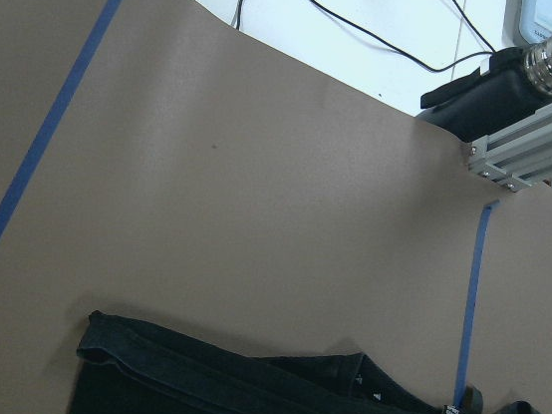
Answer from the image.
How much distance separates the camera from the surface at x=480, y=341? Roughly 43.2 centimetres.
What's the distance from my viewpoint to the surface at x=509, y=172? Roughly 46.4 centimetres.
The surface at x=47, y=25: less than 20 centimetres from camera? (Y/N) N.
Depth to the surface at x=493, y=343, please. Roughly 43.8 centimetres.
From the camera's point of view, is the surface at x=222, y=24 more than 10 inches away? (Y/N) Y.
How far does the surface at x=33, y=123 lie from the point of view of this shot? Roughly 34.0 centimetres.
